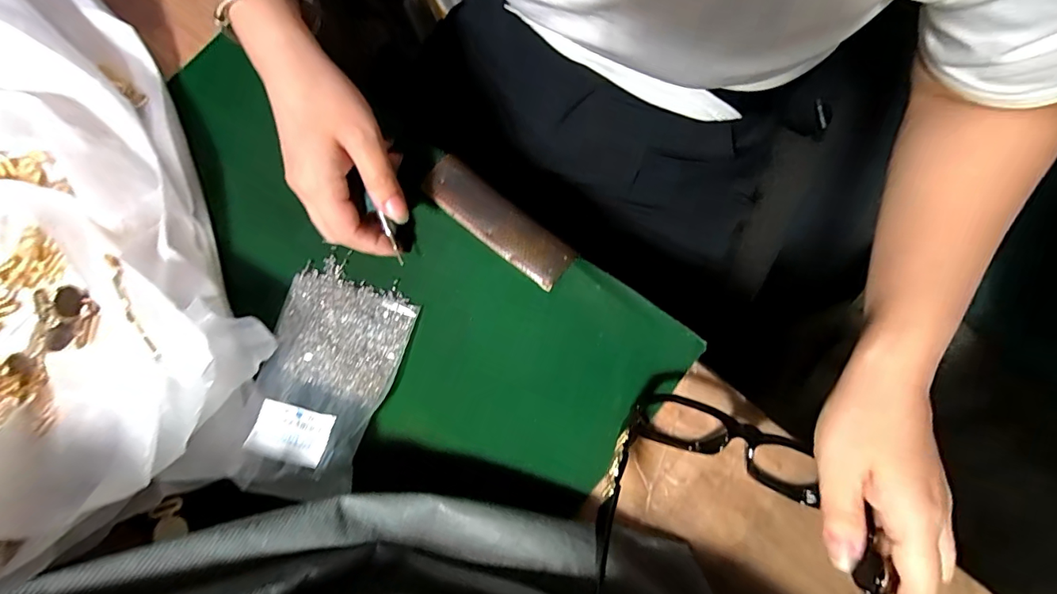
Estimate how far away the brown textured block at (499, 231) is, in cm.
33.5
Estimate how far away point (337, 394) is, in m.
0.28
